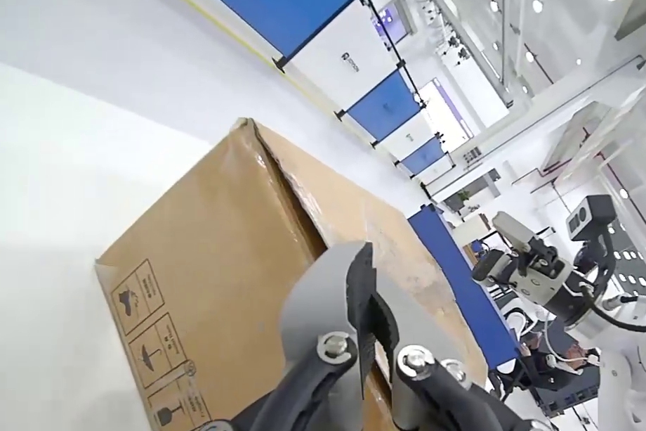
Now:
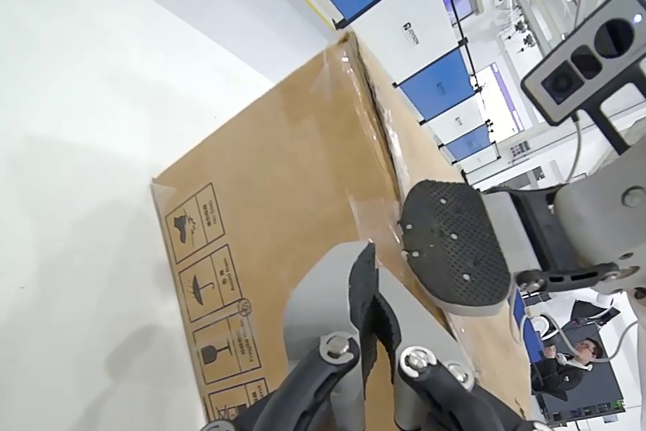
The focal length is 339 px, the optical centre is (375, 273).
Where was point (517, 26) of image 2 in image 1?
[450, 41]
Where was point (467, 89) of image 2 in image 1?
[412, 106]
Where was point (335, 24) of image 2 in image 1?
[275, 63]
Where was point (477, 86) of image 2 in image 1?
[422, 102]
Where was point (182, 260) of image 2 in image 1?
[130, 331]
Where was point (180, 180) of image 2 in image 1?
[119, 259]
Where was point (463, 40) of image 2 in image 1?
[400, 62]
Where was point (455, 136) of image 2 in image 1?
[409, 151]
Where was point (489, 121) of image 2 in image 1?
[439, 133]
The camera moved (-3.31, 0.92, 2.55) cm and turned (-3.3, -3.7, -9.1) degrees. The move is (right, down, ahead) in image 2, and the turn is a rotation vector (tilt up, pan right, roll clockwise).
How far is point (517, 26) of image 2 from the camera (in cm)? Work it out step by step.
In image 1: (450, 41)
Lens distortion: too large to triangulate
Depth by eye ≈ 585.7 cm
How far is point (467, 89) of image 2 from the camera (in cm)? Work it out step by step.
In image 1: (412, 106)
Lens distortion: small
Without the rotation = (412, 106) rotated by (3.3, 3.7, 9.1) degrees = (465, 89)
Disparity in x = 465 - 467 = -2 px, too small to triangulate
Depth by eye ≈ 493.2 cm
